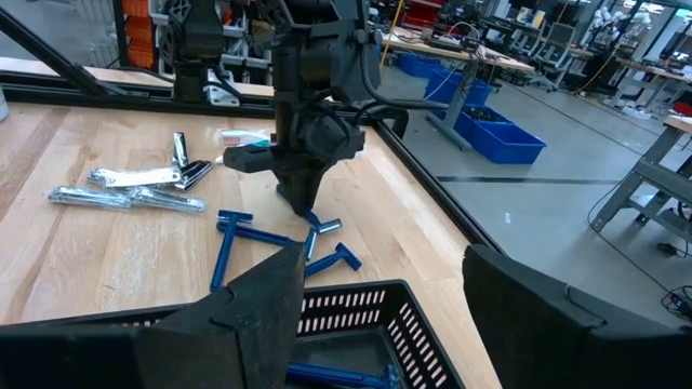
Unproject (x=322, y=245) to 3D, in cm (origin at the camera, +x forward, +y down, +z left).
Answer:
(41.9, 6.0, 3.0)

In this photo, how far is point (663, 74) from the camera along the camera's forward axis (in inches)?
180.03

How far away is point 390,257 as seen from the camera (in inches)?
16.99

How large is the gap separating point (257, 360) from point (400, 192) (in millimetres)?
506

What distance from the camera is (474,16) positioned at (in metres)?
3.213

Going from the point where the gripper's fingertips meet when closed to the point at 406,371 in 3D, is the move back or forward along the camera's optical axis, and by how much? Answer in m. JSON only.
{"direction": "forward", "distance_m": 0.193}

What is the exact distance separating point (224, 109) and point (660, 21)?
6196mm

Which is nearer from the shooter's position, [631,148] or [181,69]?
[181,69]

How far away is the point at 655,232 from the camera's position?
8.254ft

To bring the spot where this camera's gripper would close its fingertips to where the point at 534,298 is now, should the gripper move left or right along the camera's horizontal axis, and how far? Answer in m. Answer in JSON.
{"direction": "right", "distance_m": 0.027}

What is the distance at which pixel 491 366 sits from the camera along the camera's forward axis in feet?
1.097

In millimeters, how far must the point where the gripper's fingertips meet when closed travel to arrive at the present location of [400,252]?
343

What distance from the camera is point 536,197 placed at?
100.99 inches

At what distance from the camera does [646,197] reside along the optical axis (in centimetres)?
240.7

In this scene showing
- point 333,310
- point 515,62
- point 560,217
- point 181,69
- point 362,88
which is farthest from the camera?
point 515,62

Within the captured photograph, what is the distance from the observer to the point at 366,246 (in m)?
0.436

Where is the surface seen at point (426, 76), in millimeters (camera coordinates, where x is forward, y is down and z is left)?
(4002, -1374, -904)

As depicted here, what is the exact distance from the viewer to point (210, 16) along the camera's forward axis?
53.4 centimetres

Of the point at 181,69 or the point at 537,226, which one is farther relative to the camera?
the point at 537,226

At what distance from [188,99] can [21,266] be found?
1.241 feet

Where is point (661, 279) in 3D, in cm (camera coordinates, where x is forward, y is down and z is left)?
(204.6, 49.6, -185.6)

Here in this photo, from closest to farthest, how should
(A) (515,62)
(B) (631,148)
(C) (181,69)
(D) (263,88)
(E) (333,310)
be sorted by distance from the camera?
(E) (333,310)
(C) (181,69)
(D) (263,88)
(A) (515,62)
(B) (631,148)

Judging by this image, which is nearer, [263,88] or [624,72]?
[263,88]

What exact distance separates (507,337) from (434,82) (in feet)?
12.116

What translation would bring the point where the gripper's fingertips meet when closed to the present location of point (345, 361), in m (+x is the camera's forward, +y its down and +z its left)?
(0.195, 0.127, 0.013)

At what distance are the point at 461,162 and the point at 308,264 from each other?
102.07 inches

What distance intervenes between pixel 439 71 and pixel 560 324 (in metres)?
3.757
